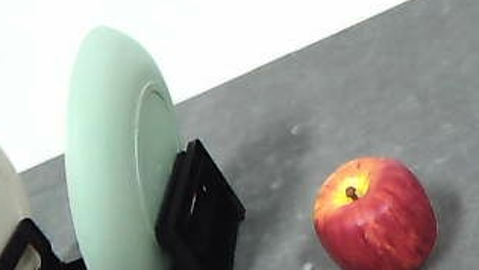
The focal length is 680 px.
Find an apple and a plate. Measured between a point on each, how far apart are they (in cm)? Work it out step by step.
Apple: pixel (376, 228), depth ~ 38.3 cm
Plate: pixel (123, 134), depth ~ 40.6 cm
Offset across the image ~ 15.7 cm
Depth offset = 40.6 - 38.3 = 2.3 cm
Straight-line distance = sqrt(offset across the image**2 + depth offset**2) = sqrt(15.7**2 + 2.3**2) = 15.9 cm
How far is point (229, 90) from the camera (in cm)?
79.8
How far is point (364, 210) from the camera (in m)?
0.387
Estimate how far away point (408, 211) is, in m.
0.388
